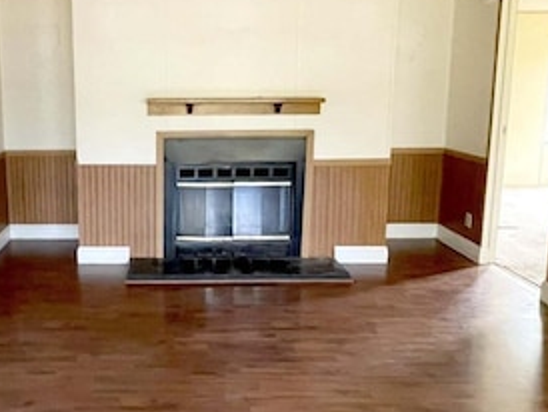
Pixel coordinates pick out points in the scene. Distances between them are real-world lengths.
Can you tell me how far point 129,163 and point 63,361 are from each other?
1.81 m

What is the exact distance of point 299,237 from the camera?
14.9 feet

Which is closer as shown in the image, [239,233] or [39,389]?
[39,389]

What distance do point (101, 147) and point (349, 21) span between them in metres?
2.17

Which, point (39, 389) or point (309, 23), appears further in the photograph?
point (309, 23)

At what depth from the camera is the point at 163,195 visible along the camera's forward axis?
13.9 ft

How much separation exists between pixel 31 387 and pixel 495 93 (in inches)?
153

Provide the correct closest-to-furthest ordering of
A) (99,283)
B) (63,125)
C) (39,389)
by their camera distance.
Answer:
(39,389) → (99,283) → (63,125)

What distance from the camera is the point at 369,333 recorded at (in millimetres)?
3441

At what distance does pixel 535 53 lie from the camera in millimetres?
7648

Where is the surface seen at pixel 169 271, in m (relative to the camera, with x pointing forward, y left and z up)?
(4.05, 0.82, -0.49)

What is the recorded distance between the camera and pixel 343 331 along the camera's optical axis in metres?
3.43

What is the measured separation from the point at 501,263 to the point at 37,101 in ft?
13.8

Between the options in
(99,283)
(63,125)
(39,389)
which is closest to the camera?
(39,389)

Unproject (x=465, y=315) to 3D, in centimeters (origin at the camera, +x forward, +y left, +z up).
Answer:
(382, -113, -66)

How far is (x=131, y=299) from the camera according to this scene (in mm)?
3614

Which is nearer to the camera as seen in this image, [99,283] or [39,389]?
[39,389]

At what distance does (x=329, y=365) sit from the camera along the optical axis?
9.94 feet

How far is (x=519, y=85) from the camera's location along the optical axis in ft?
25.3

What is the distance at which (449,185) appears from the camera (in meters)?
5.29

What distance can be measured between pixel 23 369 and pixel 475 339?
100 inches

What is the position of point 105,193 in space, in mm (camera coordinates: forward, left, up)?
(4167, 1384, 105)

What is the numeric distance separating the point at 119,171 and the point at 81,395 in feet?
6.76
